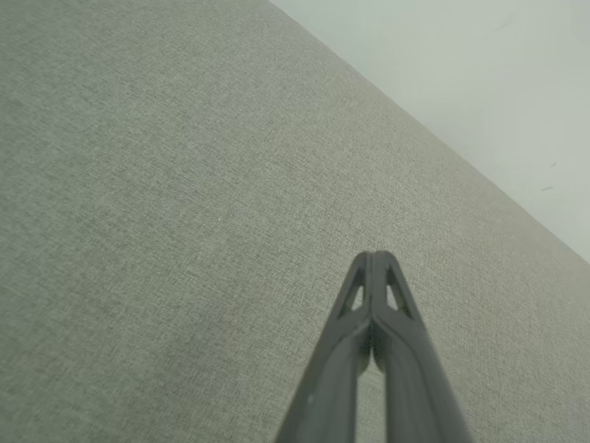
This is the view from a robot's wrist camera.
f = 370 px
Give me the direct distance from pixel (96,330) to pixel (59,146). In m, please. 0.090 meters.
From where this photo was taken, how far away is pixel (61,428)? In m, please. 0.138 meters.
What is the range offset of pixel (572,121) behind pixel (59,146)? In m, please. 0.314 meters.
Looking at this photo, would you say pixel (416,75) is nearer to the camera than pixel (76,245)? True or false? False.
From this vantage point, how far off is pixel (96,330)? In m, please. 0.155 meters.
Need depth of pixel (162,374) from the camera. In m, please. 0.156 meters.
